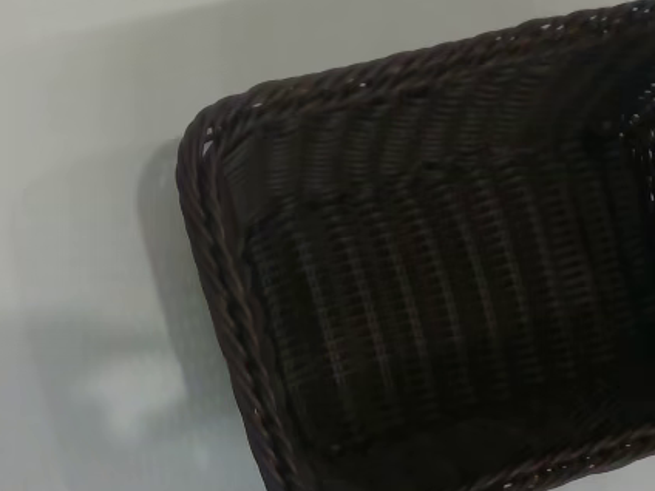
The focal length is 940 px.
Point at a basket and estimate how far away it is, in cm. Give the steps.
Location: (234, 315)
Opposite edges: (451, 43), (566, 482)
Span in the image = sqrt((566 - 451)^2 + (482 - 43)^2) = 454 px
Real span: about 19.7 cm
Depth = focal length * real span / span in the image = 940 * 19.7 / 454 = 40.8 cm
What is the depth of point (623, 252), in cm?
52.5
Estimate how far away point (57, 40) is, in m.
0.467
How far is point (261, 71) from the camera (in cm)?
49.4
